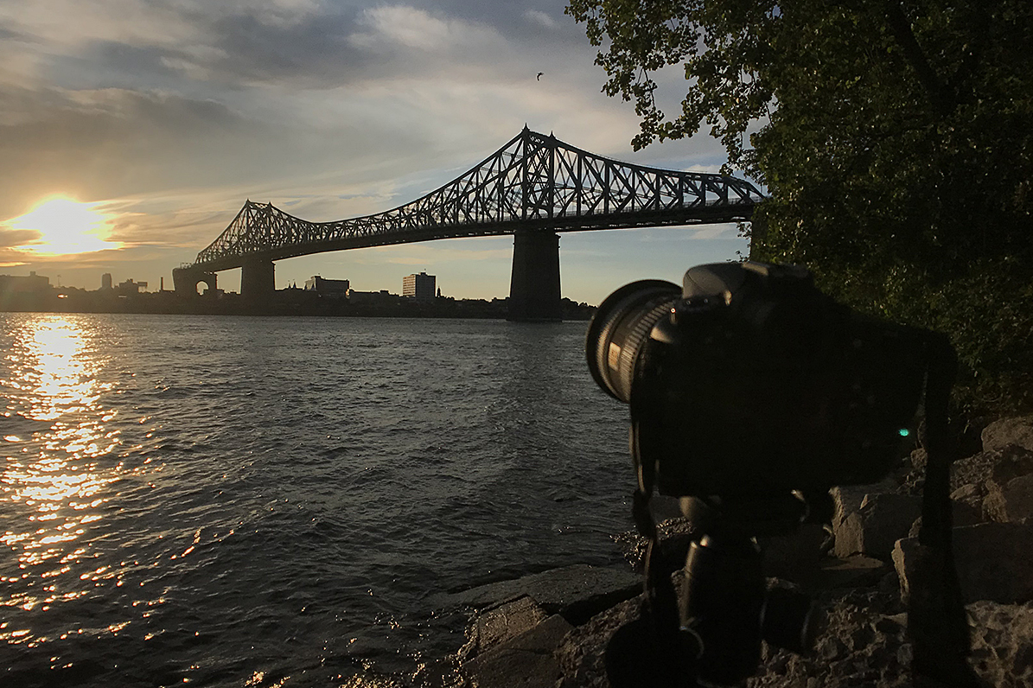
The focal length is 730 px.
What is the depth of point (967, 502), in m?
3.867
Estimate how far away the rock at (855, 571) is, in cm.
383.6
